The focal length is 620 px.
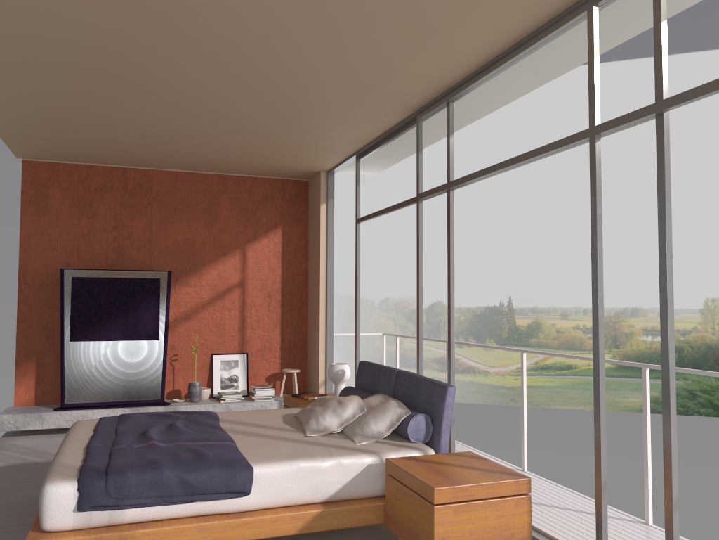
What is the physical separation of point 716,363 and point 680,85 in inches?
385

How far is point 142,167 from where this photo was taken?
25.6 ft

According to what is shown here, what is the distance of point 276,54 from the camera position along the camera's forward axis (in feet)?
13.9

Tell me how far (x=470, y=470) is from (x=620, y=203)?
21.4 metres

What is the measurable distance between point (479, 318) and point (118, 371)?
724 inches

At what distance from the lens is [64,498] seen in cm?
313

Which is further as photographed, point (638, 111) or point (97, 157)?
point (97, 157)

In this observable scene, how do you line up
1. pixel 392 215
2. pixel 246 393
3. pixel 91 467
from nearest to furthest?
1. pixel 91 467
2. pixel 246 393
3. pixel 392 215

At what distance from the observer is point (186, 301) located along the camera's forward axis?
25.9 ft

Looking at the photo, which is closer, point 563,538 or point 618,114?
point 563,538

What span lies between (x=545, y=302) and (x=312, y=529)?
68.8ft

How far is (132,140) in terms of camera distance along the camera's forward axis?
6497 millimetres

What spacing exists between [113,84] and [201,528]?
133 inches

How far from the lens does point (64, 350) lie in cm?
699

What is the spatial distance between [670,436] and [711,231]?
848 inches

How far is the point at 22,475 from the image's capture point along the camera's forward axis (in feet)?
17.3

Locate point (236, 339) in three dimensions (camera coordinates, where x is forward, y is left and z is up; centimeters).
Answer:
(808, 160, -91)

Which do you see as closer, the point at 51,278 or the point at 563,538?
the point at 563,538

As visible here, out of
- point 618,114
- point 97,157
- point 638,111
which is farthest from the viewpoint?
point 618,114

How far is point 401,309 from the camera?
25047 mm

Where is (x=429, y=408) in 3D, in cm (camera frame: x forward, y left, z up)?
(416, -47, -92)

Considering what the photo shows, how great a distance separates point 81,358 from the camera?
7030 mm

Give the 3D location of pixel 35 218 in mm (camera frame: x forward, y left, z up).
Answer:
(7353, 3827, 609)
